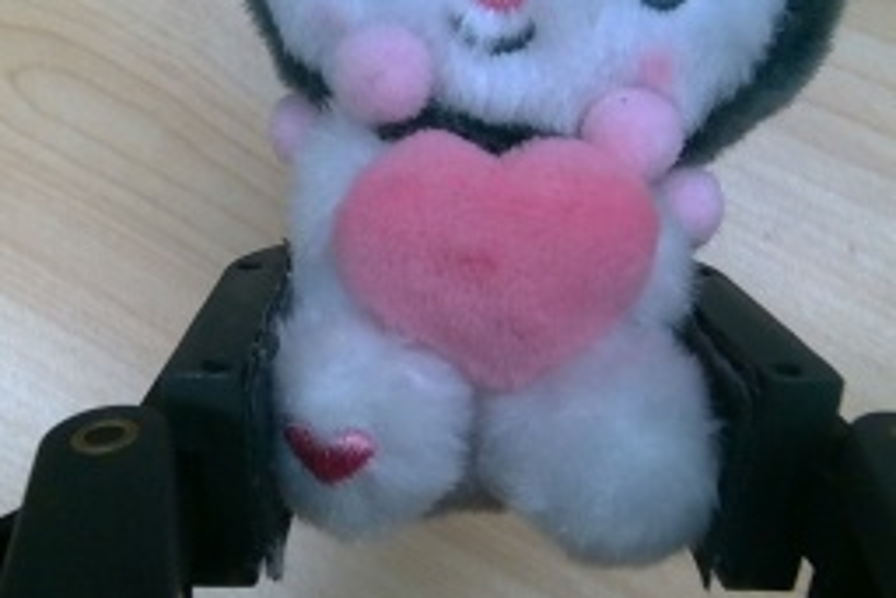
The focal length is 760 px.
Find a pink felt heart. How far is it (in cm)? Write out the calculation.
Position in the image: (491, 246)
Opposite edges: (377, 163), (619, 317)
Size in the image = sqrt((619 - 377)^2 + (317 - 163)^2) = 287 px
Actual size ≈ 2.5 cm
Depth = focal length * actual size / size in the image = 760 * 2.5 / 287 = 6.6 cm
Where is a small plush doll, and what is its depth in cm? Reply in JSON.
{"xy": [544, 22], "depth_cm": 6.5}
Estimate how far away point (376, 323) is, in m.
0.07
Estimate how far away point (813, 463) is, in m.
0.07
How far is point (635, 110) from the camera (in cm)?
6.5
